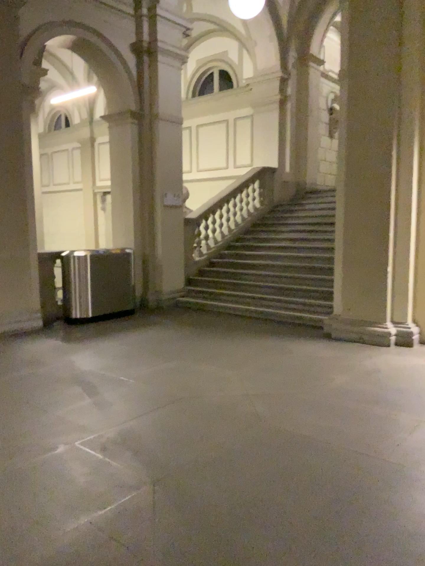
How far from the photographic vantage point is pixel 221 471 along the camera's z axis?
2623 mm

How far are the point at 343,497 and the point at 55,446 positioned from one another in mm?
1720

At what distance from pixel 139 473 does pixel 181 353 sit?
2339 mm

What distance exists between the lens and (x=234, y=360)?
185 inches

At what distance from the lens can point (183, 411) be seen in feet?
11.4

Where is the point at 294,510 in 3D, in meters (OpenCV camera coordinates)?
(0.40, 1.12, 2.26)

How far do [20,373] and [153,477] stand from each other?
7.54 ft

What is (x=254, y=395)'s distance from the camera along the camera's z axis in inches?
149

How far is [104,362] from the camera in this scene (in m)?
4.64

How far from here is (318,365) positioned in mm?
4559

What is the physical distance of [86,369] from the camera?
175 inches

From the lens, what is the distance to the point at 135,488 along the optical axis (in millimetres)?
2453

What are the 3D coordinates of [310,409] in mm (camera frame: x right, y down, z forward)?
(729, 982, 3502)

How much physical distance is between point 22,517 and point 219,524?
3.05 ft

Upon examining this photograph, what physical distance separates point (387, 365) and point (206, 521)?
2.91 m

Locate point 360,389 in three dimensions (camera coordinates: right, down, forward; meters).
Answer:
(1.23, 0.93, 3.90)

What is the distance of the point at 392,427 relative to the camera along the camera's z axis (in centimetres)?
319
